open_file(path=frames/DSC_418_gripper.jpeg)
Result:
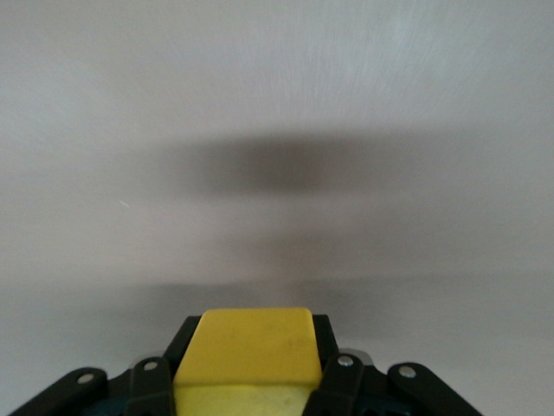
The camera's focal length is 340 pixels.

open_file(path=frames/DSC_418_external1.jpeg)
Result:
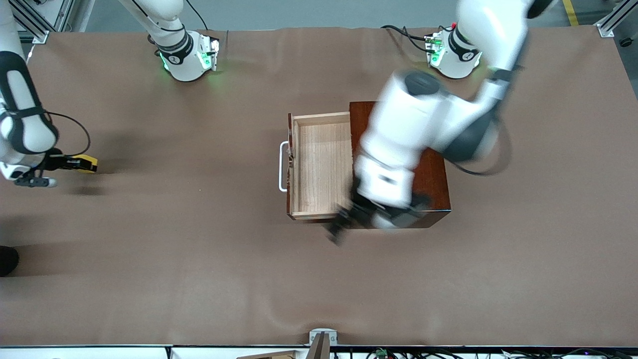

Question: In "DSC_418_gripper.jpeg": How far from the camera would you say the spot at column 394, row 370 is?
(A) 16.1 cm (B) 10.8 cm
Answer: B

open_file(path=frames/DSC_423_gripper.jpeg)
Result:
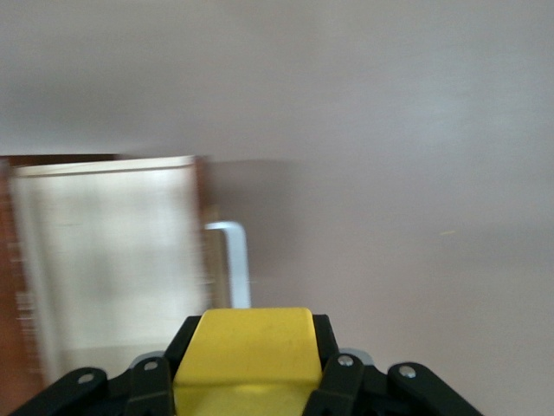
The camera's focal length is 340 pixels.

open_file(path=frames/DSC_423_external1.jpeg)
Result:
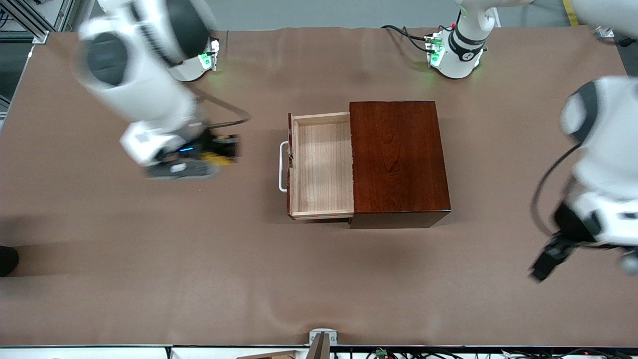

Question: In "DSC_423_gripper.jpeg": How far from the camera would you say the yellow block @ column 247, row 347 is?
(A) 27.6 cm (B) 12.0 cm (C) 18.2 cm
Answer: B

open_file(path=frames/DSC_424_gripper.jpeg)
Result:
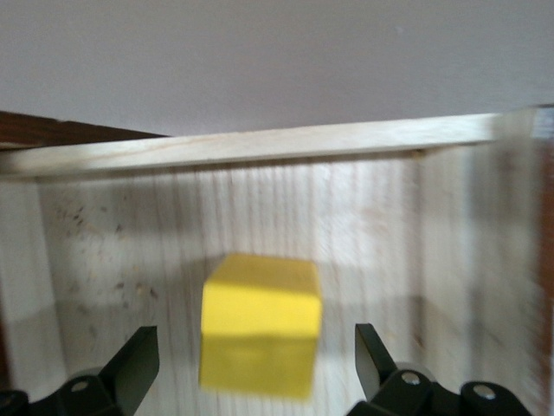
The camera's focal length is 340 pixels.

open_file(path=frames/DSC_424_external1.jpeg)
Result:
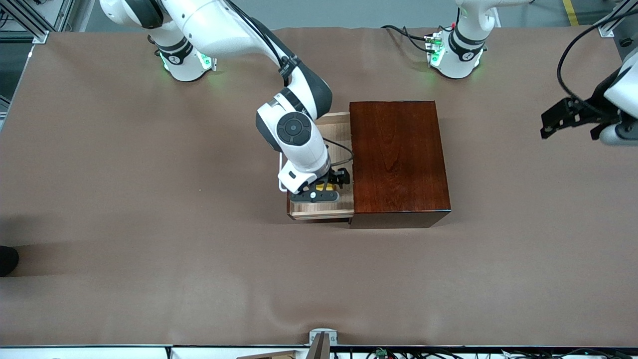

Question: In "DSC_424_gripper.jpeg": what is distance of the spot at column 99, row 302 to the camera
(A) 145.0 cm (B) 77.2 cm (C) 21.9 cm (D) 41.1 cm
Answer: C

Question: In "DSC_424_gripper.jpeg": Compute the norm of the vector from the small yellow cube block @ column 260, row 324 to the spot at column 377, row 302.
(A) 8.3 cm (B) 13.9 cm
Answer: A

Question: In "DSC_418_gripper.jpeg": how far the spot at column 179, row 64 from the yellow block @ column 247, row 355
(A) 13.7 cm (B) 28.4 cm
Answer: A

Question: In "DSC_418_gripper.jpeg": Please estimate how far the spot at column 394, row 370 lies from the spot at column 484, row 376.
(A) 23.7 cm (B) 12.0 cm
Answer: B

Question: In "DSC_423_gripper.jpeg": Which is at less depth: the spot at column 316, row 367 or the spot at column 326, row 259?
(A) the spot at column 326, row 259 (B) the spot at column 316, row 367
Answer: B

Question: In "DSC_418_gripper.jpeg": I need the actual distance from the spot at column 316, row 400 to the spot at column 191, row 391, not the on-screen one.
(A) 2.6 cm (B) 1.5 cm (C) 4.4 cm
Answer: C

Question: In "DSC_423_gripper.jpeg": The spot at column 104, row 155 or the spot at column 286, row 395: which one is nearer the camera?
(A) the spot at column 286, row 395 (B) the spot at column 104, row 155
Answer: A

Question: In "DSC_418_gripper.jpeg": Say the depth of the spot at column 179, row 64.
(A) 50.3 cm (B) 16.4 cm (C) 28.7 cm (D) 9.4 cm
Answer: B

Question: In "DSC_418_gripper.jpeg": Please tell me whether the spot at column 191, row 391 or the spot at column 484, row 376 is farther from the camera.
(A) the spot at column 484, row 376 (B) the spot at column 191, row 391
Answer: A

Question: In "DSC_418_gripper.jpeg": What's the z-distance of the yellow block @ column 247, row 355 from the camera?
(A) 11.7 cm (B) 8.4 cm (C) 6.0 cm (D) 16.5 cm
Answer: A

